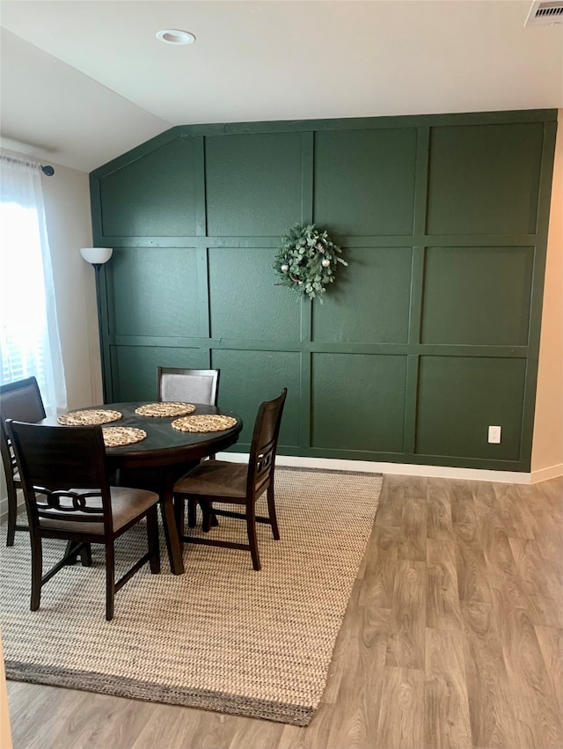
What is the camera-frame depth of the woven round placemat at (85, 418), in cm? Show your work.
Edges: (57, 418), (122, 416)
Physical size across the view ~ 35.4 cm
Size in the image = sqrt((122 - 57)**2 + (418 - 416)**2) = 65 px
Focal length ~ 560 px
Distance from the camera = focal length * physical size / size in the image = 560 * 35.4 / 65 = 305.0 cm
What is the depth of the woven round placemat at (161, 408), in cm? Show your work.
Edges: (135, 410), (195, 410)
Physical size across the view ~ 35.0 cm
Size in the image = 195 - 135 = 60 px
Distance from the camera = focal length * physical size / size in the image = 560 * 35.0 / 60 = 326.7 cm
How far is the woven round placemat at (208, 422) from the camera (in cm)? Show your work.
Edges: (171, 423), (236, 423)
Physical size across the view ~ 34.4 cm
Size in the image = 236 - 171 = 65 px
Distance from the camera = focal length * physical size / size in the image = 560 * 34.4 / 65 = 296.4 cm
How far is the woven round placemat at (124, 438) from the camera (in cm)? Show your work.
Edges: (103, 437), (146, 434)
Physical size across the view ~ 21.1 cm
Size in the image = sqrt((146 - 103)**2 + (437 - 434)**2) = 43 px
Distance from the camera = focal length * physical size / size in the image = 560 * 21.1 / 43 = 274.8 cm
